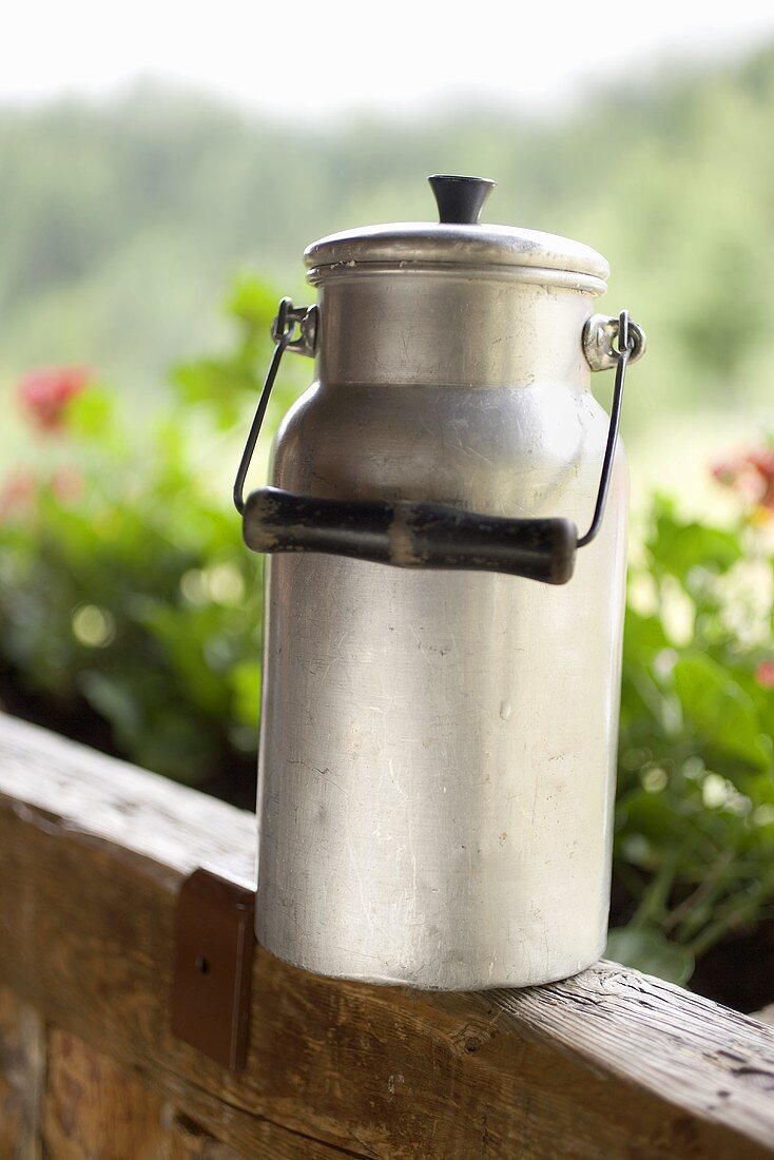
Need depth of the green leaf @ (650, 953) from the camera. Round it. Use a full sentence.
Seen from the camera, the green leaf @ (650, 953) lies at a depth of 0.71 meters.

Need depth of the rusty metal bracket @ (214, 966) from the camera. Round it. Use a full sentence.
Seen from the camera, the rusty metal bracket @ (214, 966) lies at a depth of 0.67 meters.

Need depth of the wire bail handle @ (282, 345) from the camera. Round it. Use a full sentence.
Seen from the camera, the wire bail handle @ (282, 345) lies at a depth of 0.61 meters.

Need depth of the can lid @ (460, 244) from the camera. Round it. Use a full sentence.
Seen from the camera, the can lid @ (460, 244) lies at a depth of 0.56 meters.

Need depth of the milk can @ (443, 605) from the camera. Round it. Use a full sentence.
Seen from the camera, the milk can @ (443, 605) lies at a depth of 0.56 meters.

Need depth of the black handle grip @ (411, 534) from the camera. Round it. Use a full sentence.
Seen from the camera, the black handle grip @ (411, 534) lies at a depth of 0.53 meters.

